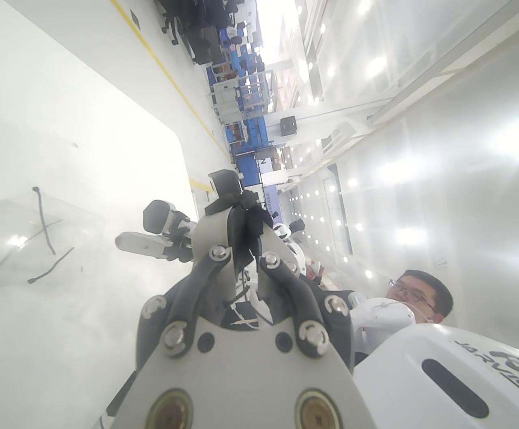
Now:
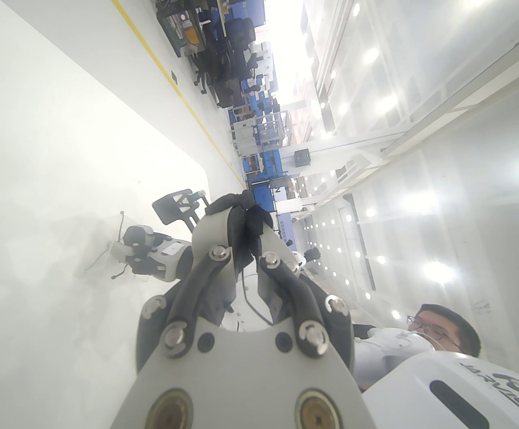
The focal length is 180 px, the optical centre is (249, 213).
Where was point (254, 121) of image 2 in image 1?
[236, 82]
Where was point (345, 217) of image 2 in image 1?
[328, 188]
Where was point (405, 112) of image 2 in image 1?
[394, 75]
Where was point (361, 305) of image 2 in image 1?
[339, 268]
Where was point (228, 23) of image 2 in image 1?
out of view
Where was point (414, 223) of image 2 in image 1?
[392, 192]
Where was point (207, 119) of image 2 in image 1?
[182, 78]
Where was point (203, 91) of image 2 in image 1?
[175, 41]
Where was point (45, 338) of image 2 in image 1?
out of view
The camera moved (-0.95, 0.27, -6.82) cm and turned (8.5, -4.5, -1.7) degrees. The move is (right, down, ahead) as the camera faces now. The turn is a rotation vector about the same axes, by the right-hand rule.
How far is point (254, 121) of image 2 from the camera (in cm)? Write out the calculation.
In image 1: (236, 82)
Lens distortion: small
Without the rotation = (236, 82) rotated by (-8.5, 4.5, 1.7) degrees = (254, 119)
Shift in y = 119 - 121 = -2 px, too small to triangulate
Estimated depth ≈ 527.2 cm
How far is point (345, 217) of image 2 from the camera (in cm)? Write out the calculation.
In image 1: (328, 188)
Lens distortion: small
Without the rotation = (328, 188) rotated by (-8.5, 4.5, 1.7) degrees = (345, 217)
Shift in x = 345 - 345 = 0 px, too small to triangulate
Estimated depth ≈ 620.5 cm
